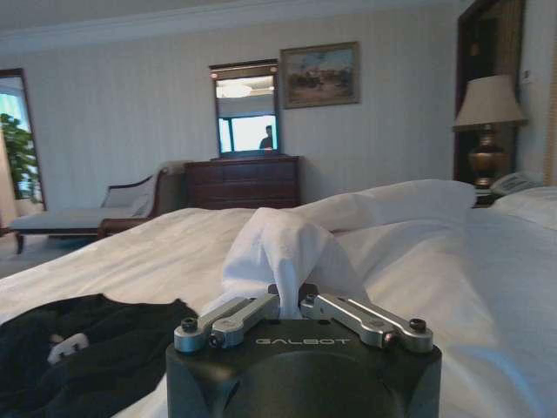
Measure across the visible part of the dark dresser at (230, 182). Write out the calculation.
Actual size ≈ 113.0 cm
Edge pixels: (186, 183), (298, 181)
Size in the image = √((298 − 186)² + (183 − 181)²) = 112 px
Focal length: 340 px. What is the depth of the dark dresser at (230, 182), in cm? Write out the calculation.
Depth = focal length × actual size ÷ size in the image = 340 × 113.0 ÷ 112 = 343.0 cm
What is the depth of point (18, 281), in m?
0.871
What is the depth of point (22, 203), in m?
5.296
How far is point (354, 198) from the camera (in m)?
0.718
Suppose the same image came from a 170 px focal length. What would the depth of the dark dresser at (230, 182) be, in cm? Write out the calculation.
Depth = focal length × actual size ÷ size in the image = 170 × 113.0 ÷ 112 = 171.5 cm
